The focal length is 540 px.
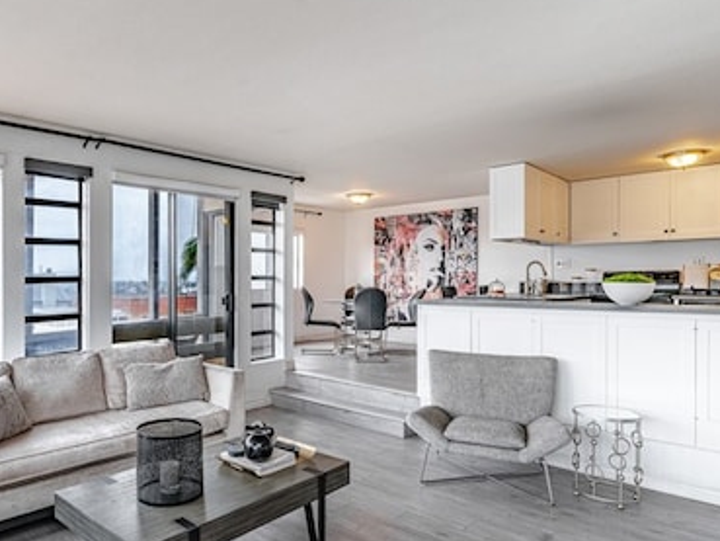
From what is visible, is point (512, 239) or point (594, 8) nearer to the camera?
point (594, 8)

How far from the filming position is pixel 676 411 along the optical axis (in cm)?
388

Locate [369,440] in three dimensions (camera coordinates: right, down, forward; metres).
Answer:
(0.06, 1.47, 4.68)

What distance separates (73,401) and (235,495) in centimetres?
165

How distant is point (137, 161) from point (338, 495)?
126 inches

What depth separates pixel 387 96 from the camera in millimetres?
3674

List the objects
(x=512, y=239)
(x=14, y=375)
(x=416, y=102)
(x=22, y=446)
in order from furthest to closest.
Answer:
(x=512, y=239) > (x=416, y=102) > (x=14, y=375) > (x=22, y=446)

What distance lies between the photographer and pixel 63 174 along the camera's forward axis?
394cm

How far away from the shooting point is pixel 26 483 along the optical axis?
8.33 ft

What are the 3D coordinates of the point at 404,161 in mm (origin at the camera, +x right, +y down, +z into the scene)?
(404, -1100, 5684)

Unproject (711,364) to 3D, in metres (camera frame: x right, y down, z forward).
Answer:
(2.13, 0.60, 3.80)

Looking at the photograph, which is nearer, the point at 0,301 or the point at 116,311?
the point at 0,301

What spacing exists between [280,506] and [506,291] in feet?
19.9

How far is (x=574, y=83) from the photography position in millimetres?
3633

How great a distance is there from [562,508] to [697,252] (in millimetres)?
4600

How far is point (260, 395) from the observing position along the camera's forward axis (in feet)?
18.6

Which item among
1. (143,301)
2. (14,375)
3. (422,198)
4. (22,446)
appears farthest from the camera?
(422,198)

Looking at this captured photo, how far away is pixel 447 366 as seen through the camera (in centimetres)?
419

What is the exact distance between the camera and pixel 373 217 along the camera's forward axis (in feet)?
30.7

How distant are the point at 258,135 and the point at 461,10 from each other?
7.64 ft

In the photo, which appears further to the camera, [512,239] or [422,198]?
[422,198]

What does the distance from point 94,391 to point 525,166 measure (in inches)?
184

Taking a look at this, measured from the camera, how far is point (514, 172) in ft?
19.6
